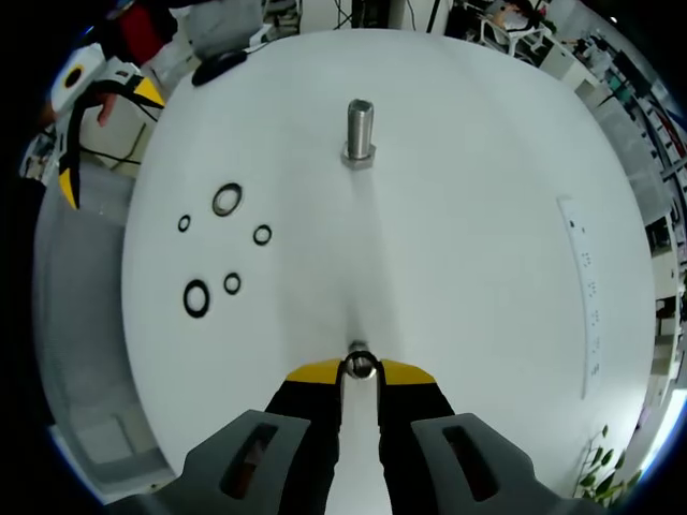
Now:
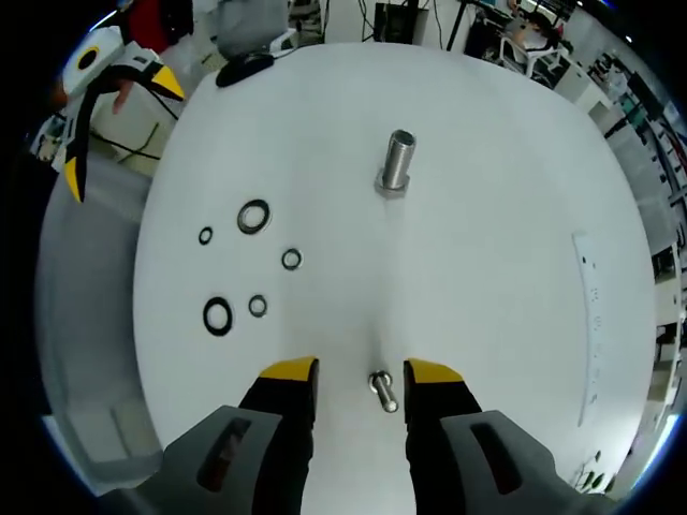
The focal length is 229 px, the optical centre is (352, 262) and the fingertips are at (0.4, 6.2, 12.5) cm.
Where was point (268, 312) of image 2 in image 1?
[243, 289]
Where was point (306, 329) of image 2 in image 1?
[280, 303]
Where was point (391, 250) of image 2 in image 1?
[360, 219]
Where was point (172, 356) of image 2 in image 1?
[158, 344]
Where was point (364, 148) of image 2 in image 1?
[331, 125]
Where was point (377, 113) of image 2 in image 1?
[345, 93]
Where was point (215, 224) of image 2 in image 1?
[192, 211]
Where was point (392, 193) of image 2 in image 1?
[358, 164]
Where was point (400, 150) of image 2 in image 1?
[359, 118]
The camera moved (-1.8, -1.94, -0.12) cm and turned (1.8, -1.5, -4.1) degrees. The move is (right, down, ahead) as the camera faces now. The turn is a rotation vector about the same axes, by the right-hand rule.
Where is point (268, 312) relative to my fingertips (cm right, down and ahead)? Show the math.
In image 1: (243, 289)
Lens distortion: small
Corrected for the turn = (243, 289) rotated by (-1.8, 1.5, 4.1) degrees = (248, 288)
Shift in y = 288 − 312 = -24 px
Pixels from centre = 288 − 262 = 26 px
Depth = (focal length × move down − pixels from centre × move ahead) ÷ shift = (229 × (-1.94) − 26 × (-0.12)) ÷ (-24) = (-444.26 − (-3.12)) ÷ (-24) = -441.14 ÷ (-24) = 18.4 cm
Right of the camera ≈ -7.2 cm
Down from the camera ≈ 4.3 cm
Offset = (right, down, depth) − fingertips = (-7.2, 4.3, 18.4) − (0.4, 6.2, 12.5) = (-7.6, -1.9, 5.9) cm
If I closed now, would that point be between the fingertips? no
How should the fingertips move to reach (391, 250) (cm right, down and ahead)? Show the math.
In image 1: (360, 219)
Lens distortion: small
Corrected for the turn = (360, 219) rotated by (-1.8, 1.5, 4.1) degrees = (369, 227)
Shift in y = 227 − 250 = -23 px
Pixels from centre = 227 − 262 = -35 px
Depth = (focal length × move down − pixels from centre × move ahead) ÷ shift = (229 × (-1.94) − (-35) × (-0.12)) ÷ (-23) = (-444.26 − 4.2) ÷ (-23) = -448.46 ÷ (-23) = 19.5 cm
Right of the camera = (x − centre x) × depth ÷ focal length = (391 − 352) × 19.5 ÷ 229 = 3.3 cm
Down from the camera = (y − centre y) × depth ÷ focal length = (250 − 262) × 19.5 ÷ 229 = -1.0 cm
Offset = (right, down, depth) − fingertips = (3.3, -1.0, 19.5) − (0.4, 6.2, 12.5) = (2.9, -7.2, 7.0) cm
If I closed now, would that point be between the fingertips? no
